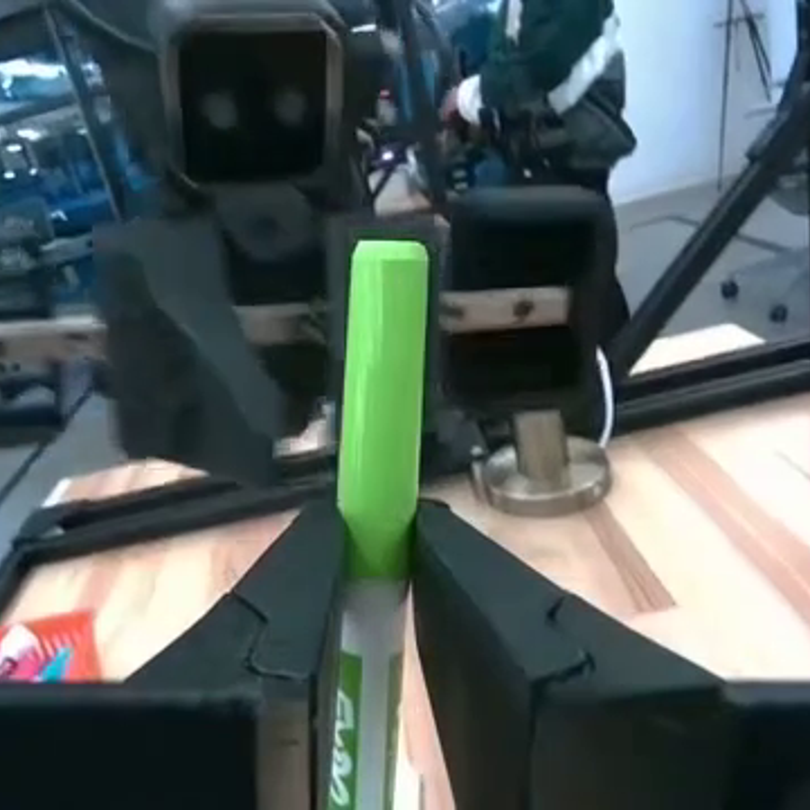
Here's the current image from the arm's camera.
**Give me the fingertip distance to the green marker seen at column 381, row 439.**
My estimate: 21 millimeters.

